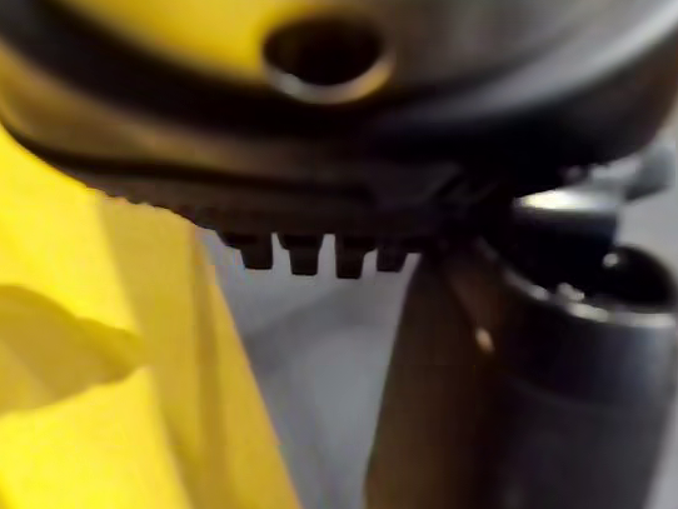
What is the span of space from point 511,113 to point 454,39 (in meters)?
0.010

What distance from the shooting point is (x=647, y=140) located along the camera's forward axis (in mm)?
54

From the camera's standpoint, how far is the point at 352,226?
0.228ft

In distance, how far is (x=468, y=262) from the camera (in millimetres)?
56

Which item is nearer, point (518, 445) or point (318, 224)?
point (518, 445)

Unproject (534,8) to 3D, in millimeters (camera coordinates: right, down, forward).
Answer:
(21, -27, 44)

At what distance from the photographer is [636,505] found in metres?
0.043

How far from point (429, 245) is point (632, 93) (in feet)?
0.110

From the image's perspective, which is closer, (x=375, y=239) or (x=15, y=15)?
(x=15, y=15)

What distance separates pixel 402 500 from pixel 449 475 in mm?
19

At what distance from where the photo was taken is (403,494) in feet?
0.219

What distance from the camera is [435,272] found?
0.204 feet

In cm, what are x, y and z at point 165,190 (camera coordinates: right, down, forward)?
(-3.0, -1.1, 6.5)

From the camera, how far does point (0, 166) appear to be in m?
0.203

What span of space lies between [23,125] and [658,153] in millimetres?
97

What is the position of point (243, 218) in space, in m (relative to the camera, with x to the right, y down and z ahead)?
(-0.019, -0.007, 0.073)

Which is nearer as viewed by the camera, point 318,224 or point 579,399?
point 579,399

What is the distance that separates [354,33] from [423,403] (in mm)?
54

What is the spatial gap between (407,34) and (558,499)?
5.9cm

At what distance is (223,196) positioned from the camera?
6.2 cm

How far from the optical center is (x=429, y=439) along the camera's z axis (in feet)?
0.192
